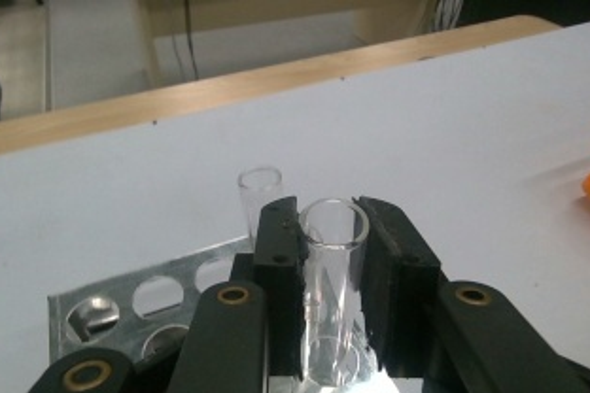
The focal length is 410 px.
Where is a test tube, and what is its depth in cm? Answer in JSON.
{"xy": [333, 222], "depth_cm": 10.5}
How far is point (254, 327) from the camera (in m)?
0.066
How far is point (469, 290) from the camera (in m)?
0.075
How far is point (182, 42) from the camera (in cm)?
147.2
